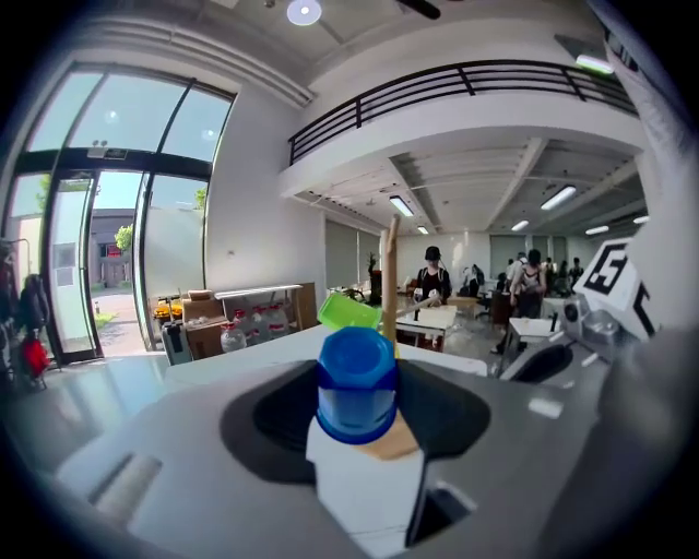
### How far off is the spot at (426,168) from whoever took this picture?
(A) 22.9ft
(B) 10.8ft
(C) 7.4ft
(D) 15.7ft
(C) 7.4ft

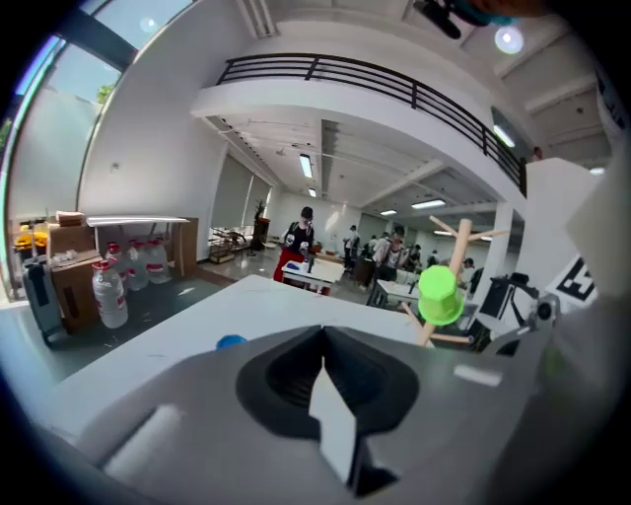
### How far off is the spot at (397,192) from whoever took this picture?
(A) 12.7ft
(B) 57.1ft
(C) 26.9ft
(A) 12.7ft

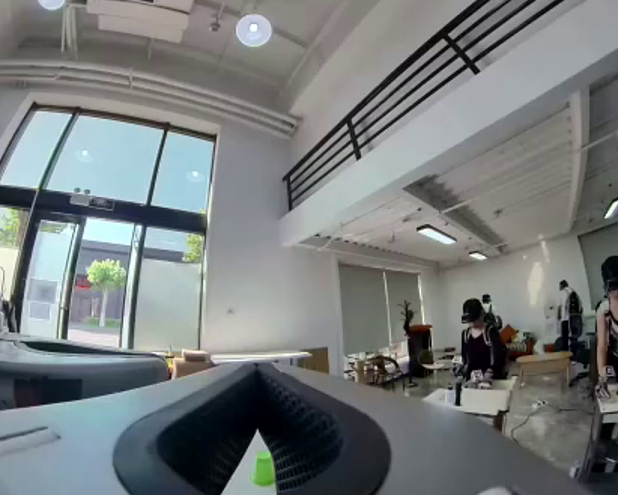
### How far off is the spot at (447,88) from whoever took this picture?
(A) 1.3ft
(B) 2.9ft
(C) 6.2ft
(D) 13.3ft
(C) 6.2ft

